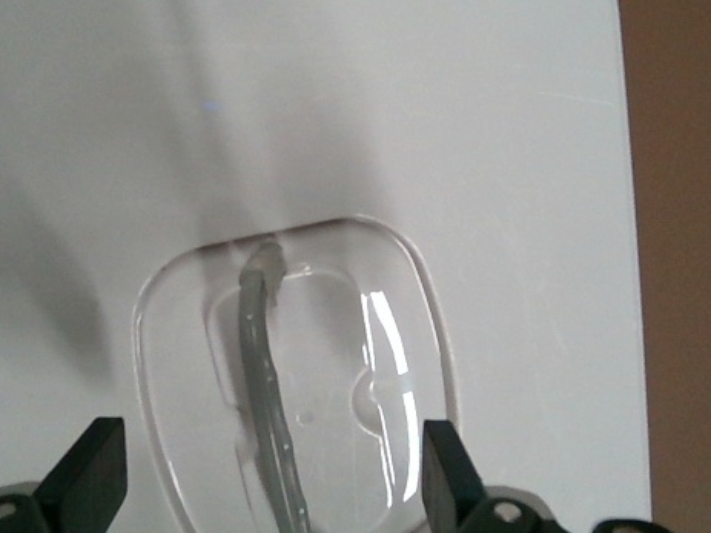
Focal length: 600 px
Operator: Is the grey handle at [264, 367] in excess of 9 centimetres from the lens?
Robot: Yes.
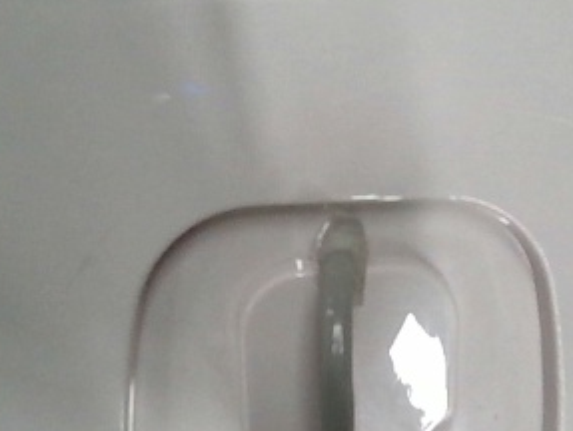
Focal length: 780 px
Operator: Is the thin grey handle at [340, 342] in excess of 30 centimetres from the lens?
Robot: No.
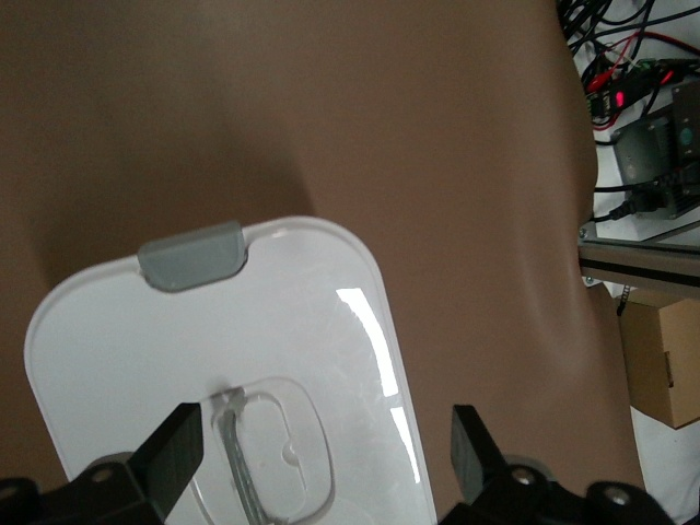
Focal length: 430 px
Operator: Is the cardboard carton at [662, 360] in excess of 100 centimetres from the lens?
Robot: No.
